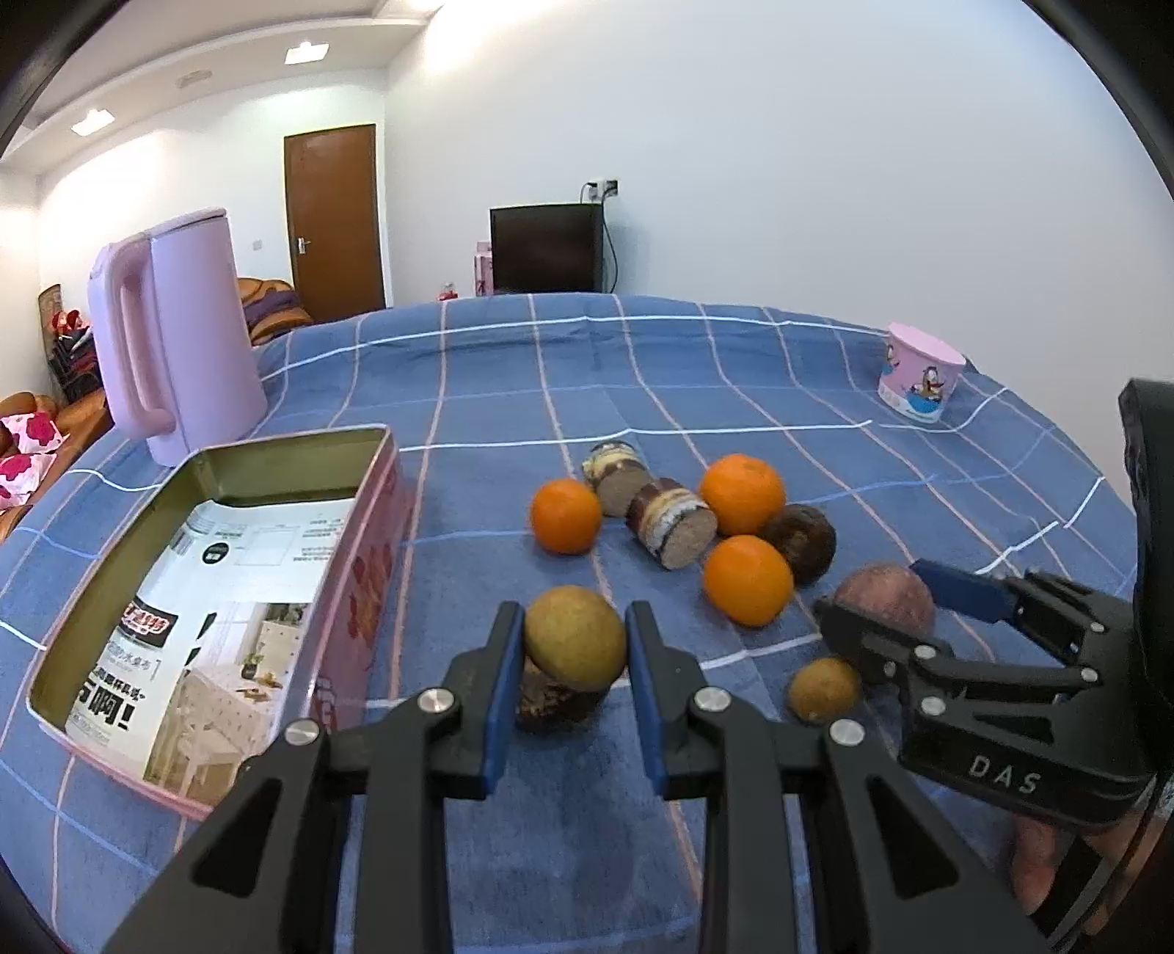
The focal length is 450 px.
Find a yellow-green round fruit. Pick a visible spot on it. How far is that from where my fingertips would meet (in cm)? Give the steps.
Where the fingertips would meet: at (573, 618), depth ~ 13.1 cm
Yellow-green round fruit: at (577, 641), depth ~ 10.2 cm
Ahead = object depth - fingertip depth = 10.2 - 13.1 = -2.9 cm
Right of the fingertips ~ 0.1 cm
Down from the fingertips ~ -0.2 cm
Distance = sqrt(ahead**2 + right**2 + down**2) = sqrt((-2.9)**2 + 0.1**2 + (-0.2)**2) = 2.9 cm
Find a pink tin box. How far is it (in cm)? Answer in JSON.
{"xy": [226, 707], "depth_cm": 12.7}
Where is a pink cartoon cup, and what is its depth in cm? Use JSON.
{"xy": [923, 369], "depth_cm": 34.7}
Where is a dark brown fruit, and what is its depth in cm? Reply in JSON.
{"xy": [797, 531], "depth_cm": 18.5}
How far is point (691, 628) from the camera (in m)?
0.17
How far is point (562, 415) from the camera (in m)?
0.33
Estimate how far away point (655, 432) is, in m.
0.31
